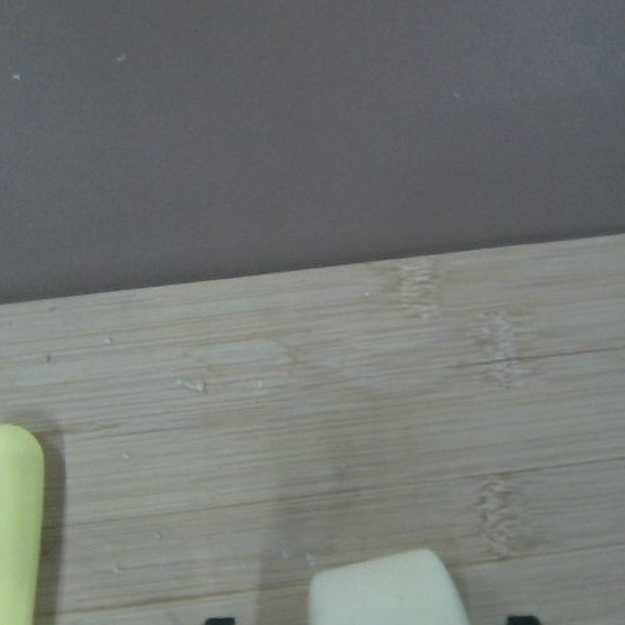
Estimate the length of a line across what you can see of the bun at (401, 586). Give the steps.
Actual size ≈ 3.8 cm
Edge pixels: (309, 586), (456, 586)
Size in pixels = 456 − 309 = 147 px
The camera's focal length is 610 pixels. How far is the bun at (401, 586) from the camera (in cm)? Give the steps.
Distance = focal length × actual size ÷ size in pixels = 610 × 3.8 ÷ 147 = 15.8 cm
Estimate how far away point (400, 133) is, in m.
0.201
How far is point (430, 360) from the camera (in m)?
0.173
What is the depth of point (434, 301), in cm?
17.6
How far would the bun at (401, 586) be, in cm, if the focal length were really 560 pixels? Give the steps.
Distance = focal length × actual size ÷ size in pixels = 560 × 3.8 ÷ 147 = 14.5 cm
